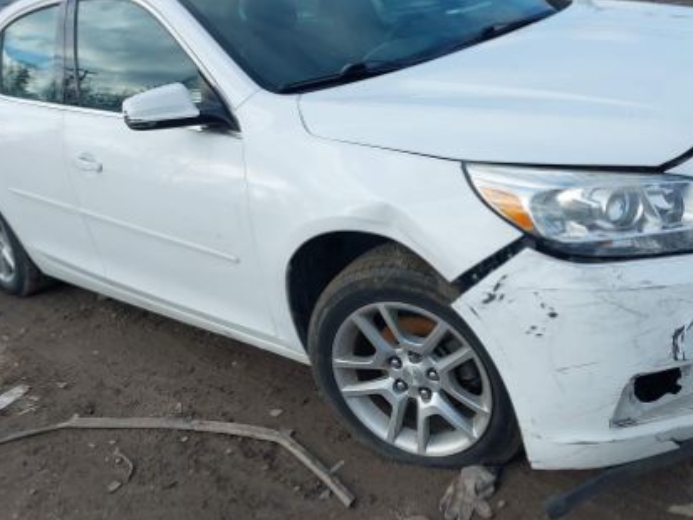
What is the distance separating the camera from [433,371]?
2821mm

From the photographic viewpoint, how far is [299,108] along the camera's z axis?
2986mm

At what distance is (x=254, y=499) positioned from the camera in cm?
312

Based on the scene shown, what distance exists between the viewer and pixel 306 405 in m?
3.59

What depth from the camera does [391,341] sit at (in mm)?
2934

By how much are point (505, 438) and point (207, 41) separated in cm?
171

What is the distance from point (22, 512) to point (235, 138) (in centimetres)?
151

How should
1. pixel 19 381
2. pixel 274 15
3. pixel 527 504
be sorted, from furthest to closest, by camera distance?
pixel 19 381 > pixel 274 15 > pixel 527 504

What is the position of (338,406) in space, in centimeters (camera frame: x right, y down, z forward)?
(-3, 49, 313)

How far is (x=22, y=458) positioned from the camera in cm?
368

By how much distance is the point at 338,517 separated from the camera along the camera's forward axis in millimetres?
2937

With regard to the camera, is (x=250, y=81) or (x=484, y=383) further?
(x=250, y=81)

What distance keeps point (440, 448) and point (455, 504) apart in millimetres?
181

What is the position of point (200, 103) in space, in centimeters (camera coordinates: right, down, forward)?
(-50, -54, 320)

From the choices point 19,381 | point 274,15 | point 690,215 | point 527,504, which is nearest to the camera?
point 690,215

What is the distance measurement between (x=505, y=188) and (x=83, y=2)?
236 centimetres

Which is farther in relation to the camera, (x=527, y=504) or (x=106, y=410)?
(x=106, y=410)

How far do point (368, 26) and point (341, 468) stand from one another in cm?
163

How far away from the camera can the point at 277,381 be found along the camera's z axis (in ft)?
12.5

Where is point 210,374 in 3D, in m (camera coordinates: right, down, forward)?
(-0.57, 0.49, 3.99)

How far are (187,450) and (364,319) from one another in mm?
1017

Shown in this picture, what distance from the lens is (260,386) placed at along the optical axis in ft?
12.5
